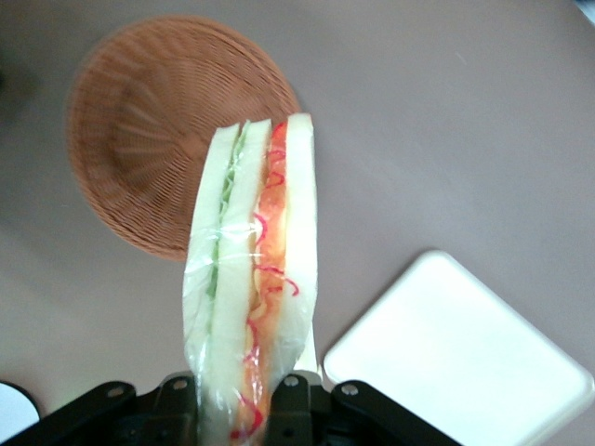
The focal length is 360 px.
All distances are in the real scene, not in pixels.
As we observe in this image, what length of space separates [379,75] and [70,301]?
0.563m

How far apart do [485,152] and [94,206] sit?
1.729ft

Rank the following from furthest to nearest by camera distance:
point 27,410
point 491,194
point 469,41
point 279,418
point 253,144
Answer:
point 27,410 > point 491,194 > point 469,41 > point 253,144 > point 279,418

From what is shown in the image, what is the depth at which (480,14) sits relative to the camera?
0.448 meters

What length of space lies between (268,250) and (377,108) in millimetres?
400

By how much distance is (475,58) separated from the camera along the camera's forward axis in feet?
1.511

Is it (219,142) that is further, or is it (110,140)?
(110,140)

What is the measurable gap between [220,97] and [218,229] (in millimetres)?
372

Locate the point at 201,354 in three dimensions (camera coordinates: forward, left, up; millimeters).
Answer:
(118, 32, -42)

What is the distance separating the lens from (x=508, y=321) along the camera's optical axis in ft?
1.794

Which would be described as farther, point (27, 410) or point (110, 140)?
point (27, 410)

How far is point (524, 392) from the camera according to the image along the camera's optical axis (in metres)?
0.576

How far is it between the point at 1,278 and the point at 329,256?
0.501 m

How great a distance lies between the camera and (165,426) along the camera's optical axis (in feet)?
0.294

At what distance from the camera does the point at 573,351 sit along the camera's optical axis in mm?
559

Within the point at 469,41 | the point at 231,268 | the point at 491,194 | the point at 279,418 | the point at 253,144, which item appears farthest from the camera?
the point at 491,194

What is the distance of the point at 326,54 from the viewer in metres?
0.463

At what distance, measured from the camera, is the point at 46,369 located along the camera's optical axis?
0.586 meters

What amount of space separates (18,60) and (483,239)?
67.8 centimetres

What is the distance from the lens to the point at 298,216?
143mm

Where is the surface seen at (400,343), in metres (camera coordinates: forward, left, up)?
(0.558, -0.155, -0.180)

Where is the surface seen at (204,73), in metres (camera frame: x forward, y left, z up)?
(0.455, 0.121, 0.195)

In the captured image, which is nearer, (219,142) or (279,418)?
(279,418)
